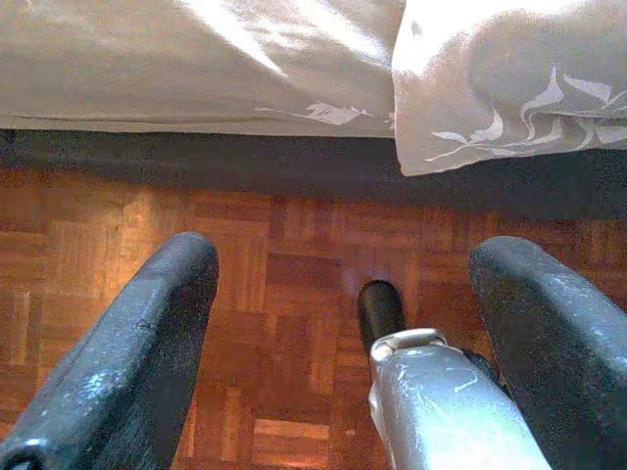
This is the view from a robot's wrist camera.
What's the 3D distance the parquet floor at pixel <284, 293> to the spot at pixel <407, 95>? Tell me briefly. Around 49.7 cm.
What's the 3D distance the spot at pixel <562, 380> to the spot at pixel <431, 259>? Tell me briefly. Around 61.5 cm.
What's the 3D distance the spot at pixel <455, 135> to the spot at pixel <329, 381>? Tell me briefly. Around 54.5 cm.
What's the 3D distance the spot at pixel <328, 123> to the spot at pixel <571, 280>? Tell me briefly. Around 26.3 cm.
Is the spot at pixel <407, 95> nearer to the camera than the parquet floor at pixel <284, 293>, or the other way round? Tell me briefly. Closer: the spot at pixel <407, 95>
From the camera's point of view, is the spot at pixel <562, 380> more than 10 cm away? no
